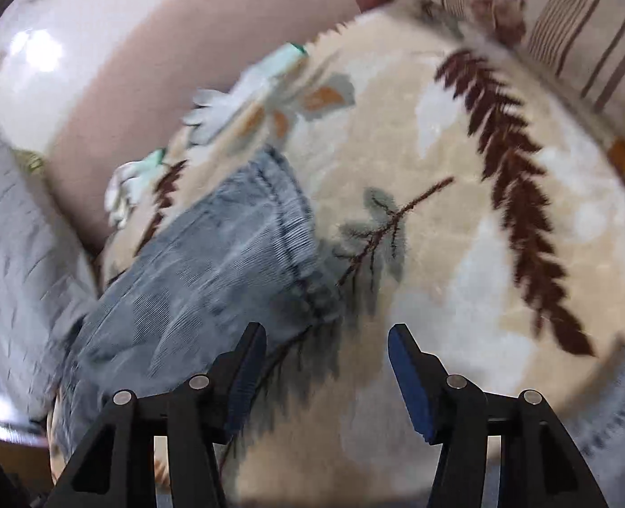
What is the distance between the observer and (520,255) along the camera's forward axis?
107 mm

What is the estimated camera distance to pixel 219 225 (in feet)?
0.56

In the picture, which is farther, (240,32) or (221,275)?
(240,32)

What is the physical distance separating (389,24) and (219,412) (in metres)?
0.37

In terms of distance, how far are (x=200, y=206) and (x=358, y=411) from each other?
17.0 cm

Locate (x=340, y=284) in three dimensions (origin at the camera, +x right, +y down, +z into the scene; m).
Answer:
(0.015, 0.017, 0.152)

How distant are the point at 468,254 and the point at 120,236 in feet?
1.33

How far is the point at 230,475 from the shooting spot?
0.13m

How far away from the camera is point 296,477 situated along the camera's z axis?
119 millimetres

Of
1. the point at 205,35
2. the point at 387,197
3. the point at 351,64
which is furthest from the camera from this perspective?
the point at 205,35

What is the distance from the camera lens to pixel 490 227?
120 mm

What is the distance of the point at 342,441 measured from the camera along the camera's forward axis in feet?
0.39

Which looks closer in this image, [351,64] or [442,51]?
[442,51]

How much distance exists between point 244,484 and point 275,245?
0.507ft

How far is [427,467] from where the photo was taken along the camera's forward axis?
0.305 ft

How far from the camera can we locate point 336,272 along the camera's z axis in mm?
156

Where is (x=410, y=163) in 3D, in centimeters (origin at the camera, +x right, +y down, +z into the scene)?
(5.9, -5.6, 15.6)

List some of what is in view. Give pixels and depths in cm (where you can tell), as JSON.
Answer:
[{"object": "striped beige pillow", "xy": [589, 17]}, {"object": "blanket", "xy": [454, 263], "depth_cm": 12.4}]
